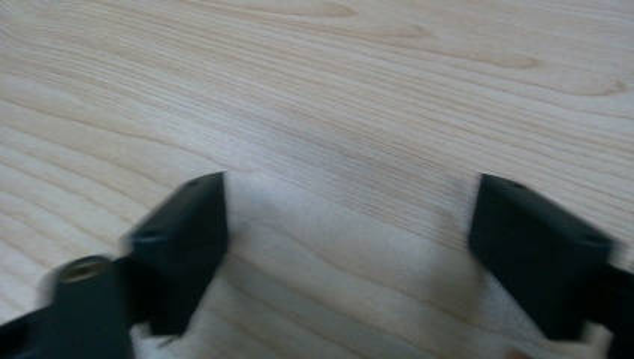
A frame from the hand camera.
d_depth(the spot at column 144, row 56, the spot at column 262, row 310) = 0.047m
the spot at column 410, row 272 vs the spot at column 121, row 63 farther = the spot at column 121, row 63
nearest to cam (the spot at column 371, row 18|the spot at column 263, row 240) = the spot at column 263, row 240
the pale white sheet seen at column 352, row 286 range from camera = 0.096m
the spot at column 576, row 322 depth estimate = 0.062m
